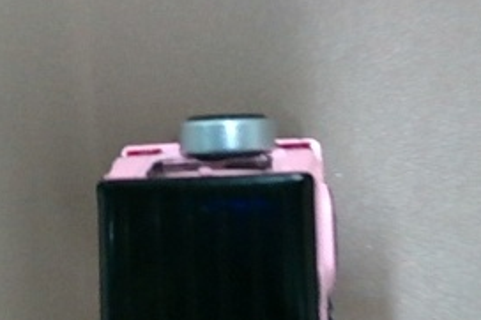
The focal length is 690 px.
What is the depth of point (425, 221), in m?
0.174
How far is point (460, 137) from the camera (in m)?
0.174
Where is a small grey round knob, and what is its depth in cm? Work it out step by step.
Position in the image: (213, 137)
Endpoints: (180, 137), (274, 134)
Apparent span = √((274 − 180)² + (137 − 134)²) = 94 px
Physical span ≈ 1.9 cm
Depth = focal length × physical span ÷ apparent span = 690 × 1.9 ÷ 94 = 13.9 cm
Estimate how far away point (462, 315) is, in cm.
17.2
